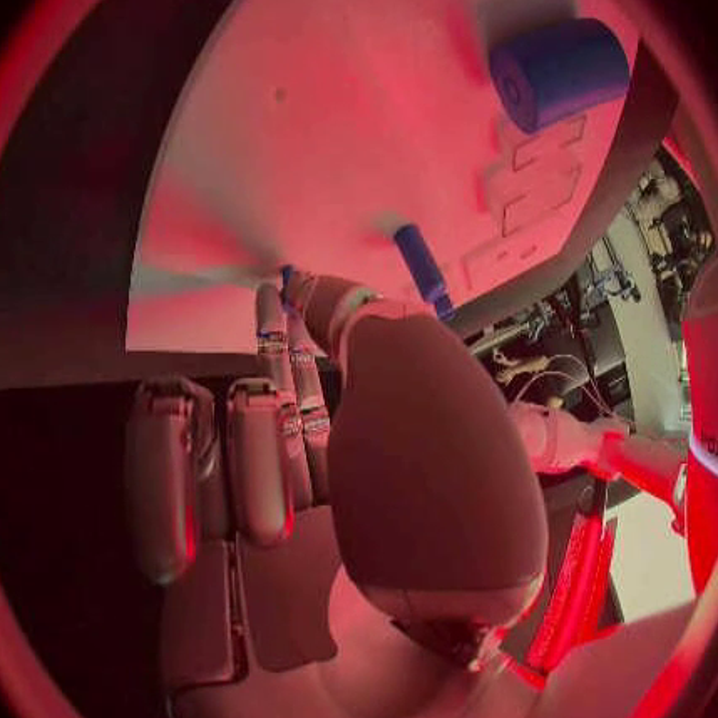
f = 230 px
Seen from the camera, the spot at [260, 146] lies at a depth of 0.064 m.
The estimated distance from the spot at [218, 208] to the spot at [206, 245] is 0.020 m.
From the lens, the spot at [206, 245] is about 0.088 m away.
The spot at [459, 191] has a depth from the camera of 0.123 m.
